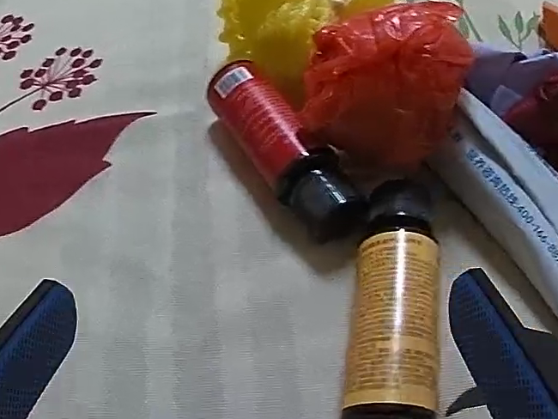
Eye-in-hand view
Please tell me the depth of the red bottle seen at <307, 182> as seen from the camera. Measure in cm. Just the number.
15.4
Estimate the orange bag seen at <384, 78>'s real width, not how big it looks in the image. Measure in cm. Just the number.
4.5
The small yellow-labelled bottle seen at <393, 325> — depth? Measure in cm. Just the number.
11.6
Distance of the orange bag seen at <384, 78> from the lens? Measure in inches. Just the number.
5.6
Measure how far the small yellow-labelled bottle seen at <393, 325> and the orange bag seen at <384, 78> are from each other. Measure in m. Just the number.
0.066
